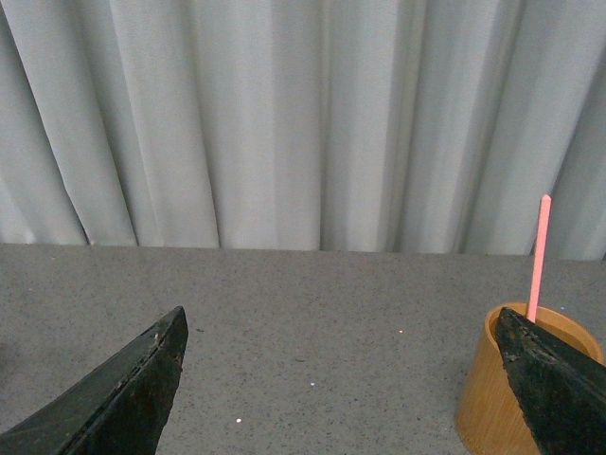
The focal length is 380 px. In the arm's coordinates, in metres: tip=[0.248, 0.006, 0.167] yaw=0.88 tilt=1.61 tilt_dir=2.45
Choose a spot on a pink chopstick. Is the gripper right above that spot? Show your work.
Pink chopstick: pixel (545, 201)
Going straight down, the gripper lands: below the picture
Gap right in the picture: about 0.196 m
Gap up in the picture: about 0.217 m
Picture right, in the arm's axes = (cos(yaw), sin(yaw)) = (cos(0.88), sin(0.88)) = (0.637, 0.771)
Picture up, in the arm's axes = (-sin(yaw), cos(yaw)) = (-0.771, 0.637)
Move = gap right * picture right + gap up * picture up = 0.196 * (0.637, 0.771) + 0.217 * (-0.771, 0.637) = (-0.042, 0.289) m
New position = tip + move = (0.248, 0.006) + (-0.042, 0.289) = (0.206, 0.295) m
Distance to move = sqrt((-0.042)^2 + 0.289^2) = 0.292 m
Lined up (within 0.02 m)? 0.292 >= 0.02, so no
